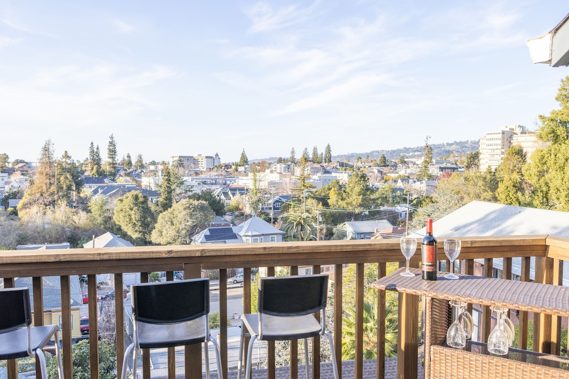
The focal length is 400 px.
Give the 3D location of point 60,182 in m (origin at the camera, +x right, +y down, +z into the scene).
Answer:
(-13.98, -0.46, 25.22)

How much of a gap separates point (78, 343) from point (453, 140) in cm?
3567

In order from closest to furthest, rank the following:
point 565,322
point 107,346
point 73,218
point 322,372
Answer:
point 322,372 < point 565,322 < point 107,346 < point 73,218

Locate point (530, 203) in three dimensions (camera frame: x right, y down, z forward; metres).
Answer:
(10.80, 0.63, 17.72)

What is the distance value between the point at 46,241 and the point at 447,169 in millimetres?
25987

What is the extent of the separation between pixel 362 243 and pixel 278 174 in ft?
92.1

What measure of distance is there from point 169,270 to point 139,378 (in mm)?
718

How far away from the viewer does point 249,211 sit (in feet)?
89.6

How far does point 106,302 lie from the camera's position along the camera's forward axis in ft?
46.3

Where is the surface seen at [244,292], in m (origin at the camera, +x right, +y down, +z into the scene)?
(-0.17, 0.45, 1.75)

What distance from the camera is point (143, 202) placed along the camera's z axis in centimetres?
2456

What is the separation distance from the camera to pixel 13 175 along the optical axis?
24.1 metres

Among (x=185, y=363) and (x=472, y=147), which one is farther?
(x=472, y=147)

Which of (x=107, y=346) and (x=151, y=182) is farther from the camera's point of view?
(x=151, y=182)

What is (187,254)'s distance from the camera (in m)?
1.67

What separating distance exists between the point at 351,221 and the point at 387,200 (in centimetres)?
351

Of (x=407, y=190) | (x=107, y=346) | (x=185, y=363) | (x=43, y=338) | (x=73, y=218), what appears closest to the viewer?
(x=43, y=338)

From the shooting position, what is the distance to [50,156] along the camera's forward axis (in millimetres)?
26922

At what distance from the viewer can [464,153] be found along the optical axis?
99.7 ft

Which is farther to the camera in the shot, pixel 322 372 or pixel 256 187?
pixel 256 187

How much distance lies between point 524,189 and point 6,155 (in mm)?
29377

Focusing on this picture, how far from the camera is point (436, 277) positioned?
1585 millimetres

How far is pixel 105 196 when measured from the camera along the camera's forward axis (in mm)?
24719
